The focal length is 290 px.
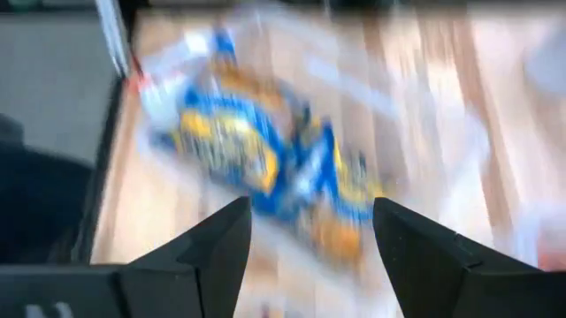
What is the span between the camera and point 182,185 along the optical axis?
0.339m

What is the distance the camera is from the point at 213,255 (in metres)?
0.066

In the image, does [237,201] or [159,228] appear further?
[159,228]

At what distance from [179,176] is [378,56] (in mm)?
309

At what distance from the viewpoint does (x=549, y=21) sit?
15.78 inches

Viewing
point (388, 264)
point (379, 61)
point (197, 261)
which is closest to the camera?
point (197, 261)

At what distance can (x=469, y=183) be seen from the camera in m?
0.333

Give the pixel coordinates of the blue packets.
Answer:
(256, 159)

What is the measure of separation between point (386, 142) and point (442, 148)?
0.225 ft

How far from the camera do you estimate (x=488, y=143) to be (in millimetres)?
349

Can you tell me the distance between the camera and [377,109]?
0.368 metres

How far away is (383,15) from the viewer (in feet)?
1.381

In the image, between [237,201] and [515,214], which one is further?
[515,214]

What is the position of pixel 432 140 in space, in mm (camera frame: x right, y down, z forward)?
(182, -24, 352)

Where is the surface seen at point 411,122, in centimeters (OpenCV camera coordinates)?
(15.9, -4.8, 36.1)

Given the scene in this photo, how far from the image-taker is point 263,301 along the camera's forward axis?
0.966 feet

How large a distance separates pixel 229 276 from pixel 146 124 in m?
0.340

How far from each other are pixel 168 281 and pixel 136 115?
0.379 m
